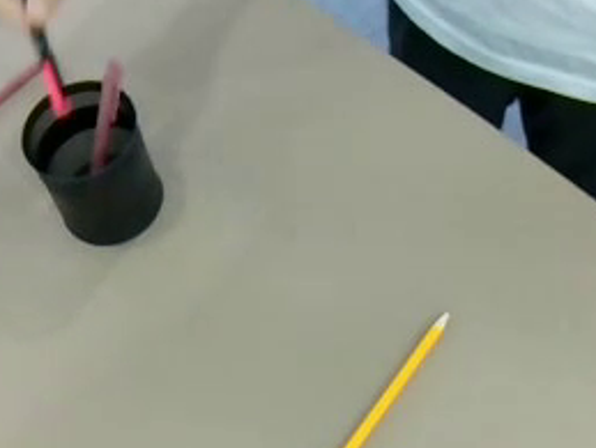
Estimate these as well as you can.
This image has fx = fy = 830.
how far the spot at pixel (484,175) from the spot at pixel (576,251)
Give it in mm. approx 93 mm
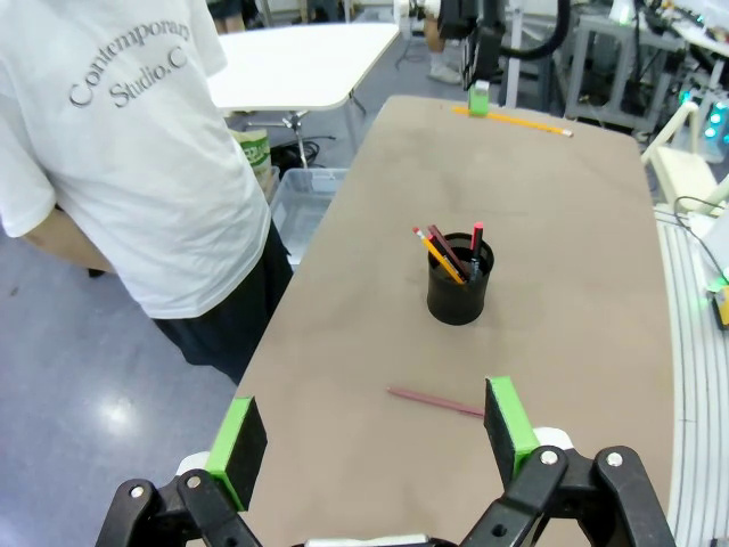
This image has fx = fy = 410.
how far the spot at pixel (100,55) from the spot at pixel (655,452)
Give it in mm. approx 871 mm
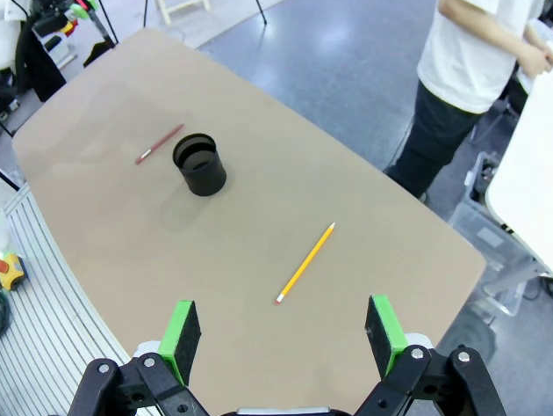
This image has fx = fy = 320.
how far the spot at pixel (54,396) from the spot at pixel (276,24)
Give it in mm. approx 2711 mm
